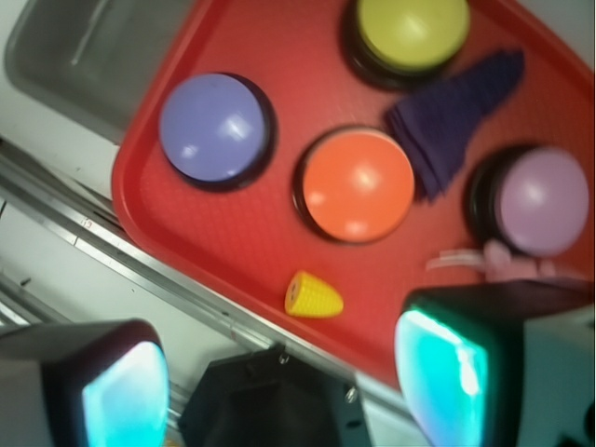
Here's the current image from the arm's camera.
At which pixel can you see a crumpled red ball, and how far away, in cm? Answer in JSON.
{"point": null, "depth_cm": null}
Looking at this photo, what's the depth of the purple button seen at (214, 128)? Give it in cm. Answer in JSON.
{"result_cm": 20.3}
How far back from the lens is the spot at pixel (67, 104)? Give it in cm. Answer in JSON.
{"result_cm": 25.2}
